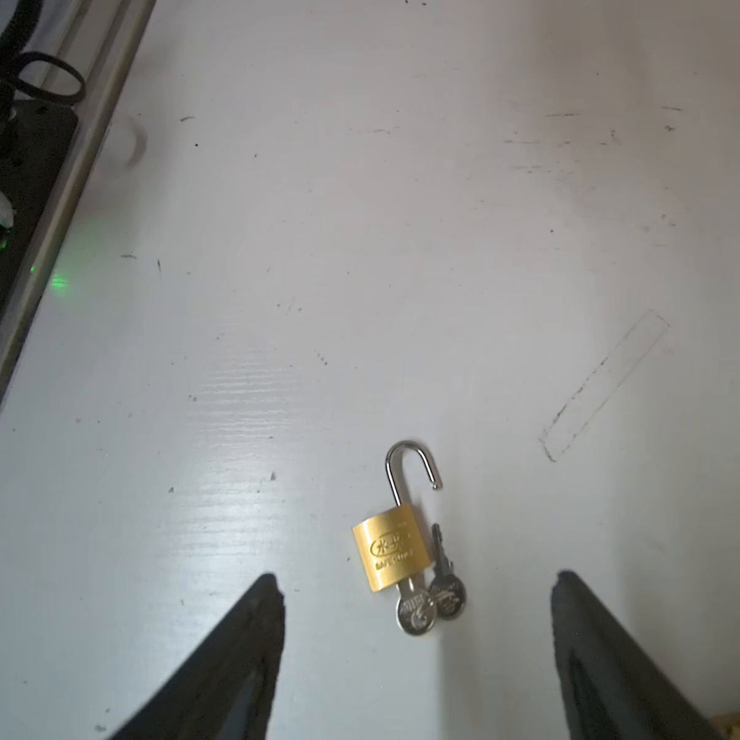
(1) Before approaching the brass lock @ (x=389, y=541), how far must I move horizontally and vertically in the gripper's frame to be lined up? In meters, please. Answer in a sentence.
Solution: Aligning the claw with the brass lock @ (x=389, y=541) in gripper coordinates takes 0.010 m to the left and 0.044 m down.
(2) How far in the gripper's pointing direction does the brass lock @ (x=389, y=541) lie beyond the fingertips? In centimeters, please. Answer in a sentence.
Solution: Projected onto the approach axis, the distance from the fingertips to the brass lock @ (x=389, y=541) comes to 5.3 cm.
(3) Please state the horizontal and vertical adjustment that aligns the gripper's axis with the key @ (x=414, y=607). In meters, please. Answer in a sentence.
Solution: Aligning the claw with the key @ (x=414, y=607) in the tool frame takes 0.001 m to the left and 0.066 m down.
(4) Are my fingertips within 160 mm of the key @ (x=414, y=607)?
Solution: Yes
